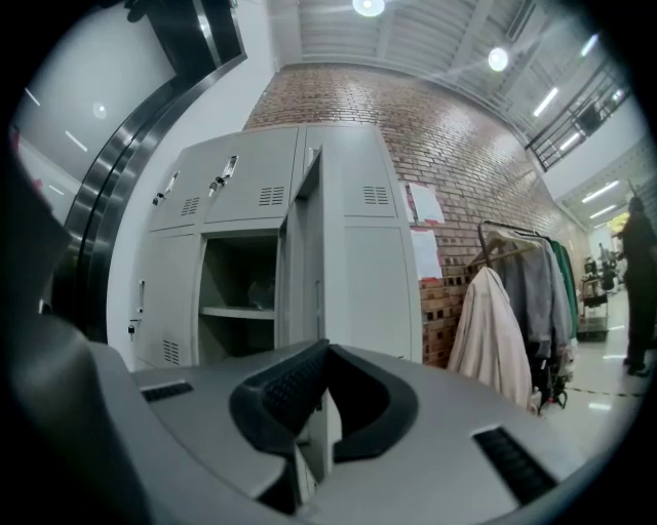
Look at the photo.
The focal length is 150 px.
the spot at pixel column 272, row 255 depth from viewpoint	555 mm
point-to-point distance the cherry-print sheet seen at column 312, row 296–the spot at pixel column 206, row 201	cherry-print sheet not visible
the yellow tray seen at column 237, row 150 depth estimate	not in view
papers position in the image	column 425, row 204
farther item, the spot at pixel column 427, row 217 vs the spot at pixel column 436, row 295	the spot at pixel column 427, row 217
